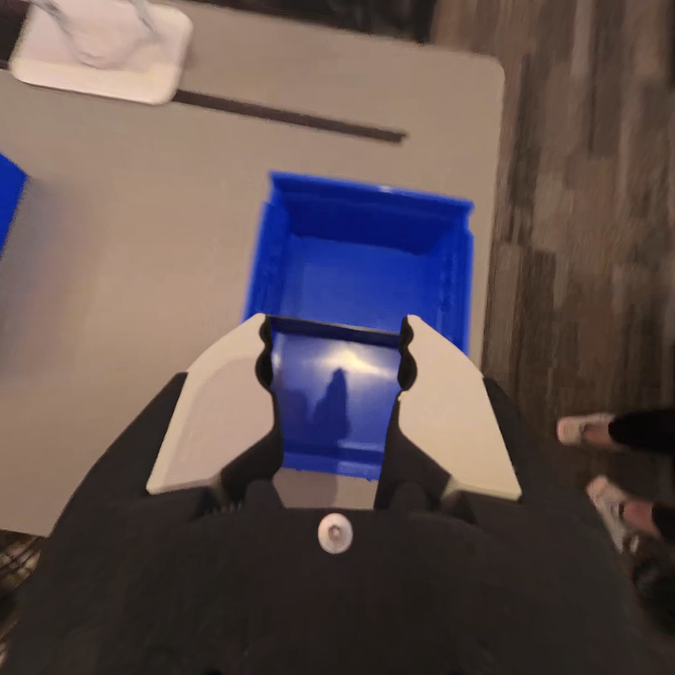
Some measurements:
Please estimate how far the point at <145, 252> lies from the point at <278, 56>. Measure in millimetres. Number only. 358
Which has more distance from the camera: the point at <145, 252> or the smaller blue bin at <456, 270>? point at <145, 252>
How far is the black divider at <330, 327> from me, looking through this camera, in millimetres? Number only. 301
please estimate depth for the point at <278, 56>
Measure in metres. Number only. 0.430
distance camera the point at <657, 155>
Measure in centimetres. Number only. 131.1
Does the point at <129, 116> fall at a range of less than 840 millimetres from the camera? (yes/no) Yes.
